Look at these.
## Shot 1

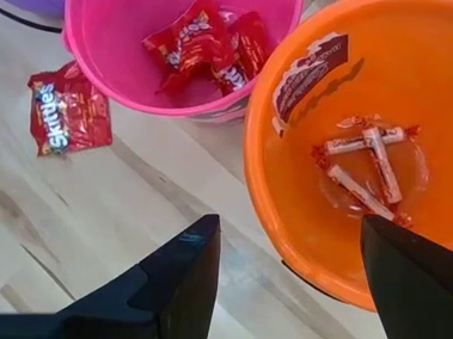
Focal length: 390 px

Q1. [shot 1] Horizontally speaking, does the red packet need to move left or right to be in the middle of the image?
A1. right

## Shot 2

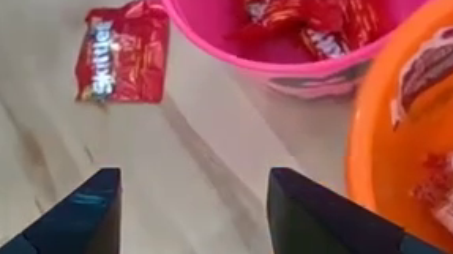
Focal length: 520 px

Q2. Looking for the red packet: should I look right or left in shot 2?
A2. left

